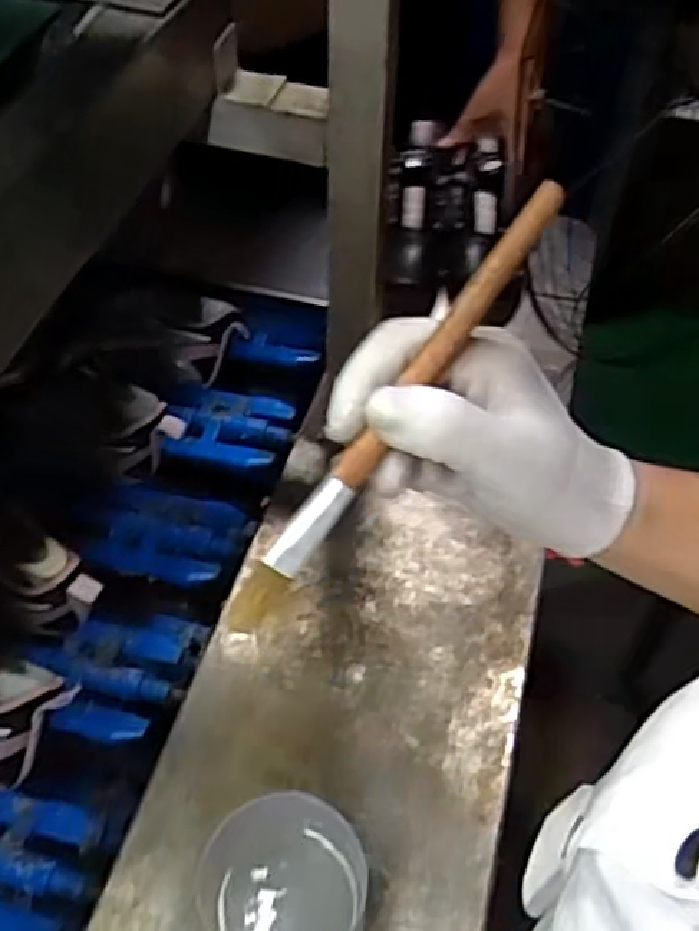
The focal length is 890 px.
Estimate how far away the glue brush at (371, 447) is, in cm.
31.6
